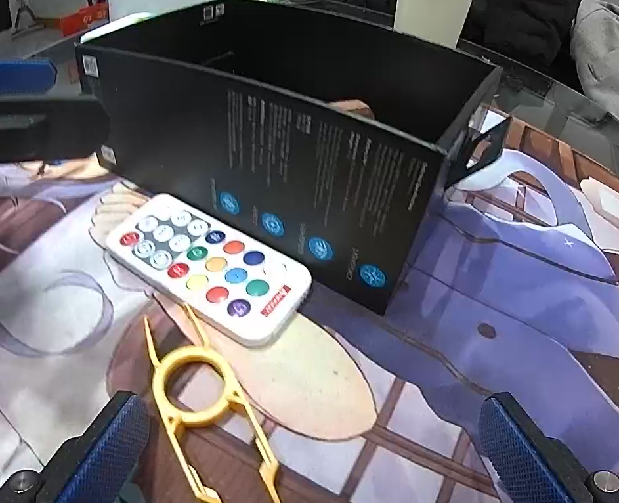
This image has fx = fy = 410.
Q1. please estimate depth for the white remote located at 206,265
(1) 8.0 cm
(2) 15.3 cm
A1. 2

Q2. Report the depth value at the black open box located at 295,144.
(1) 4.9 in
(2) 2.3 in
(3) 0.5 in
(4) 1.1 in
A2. 1

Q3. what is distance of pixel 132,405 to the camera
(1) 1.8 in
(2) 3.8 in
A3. 2

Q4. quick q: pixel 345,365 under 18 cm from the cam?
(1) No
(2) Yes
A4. 2

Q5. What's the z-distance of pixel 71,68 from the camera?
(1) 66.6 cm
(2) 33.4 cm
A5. 2

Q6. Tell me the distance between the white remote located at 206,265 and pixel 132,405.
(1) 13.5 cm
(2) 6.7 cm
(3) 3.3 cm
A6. 2

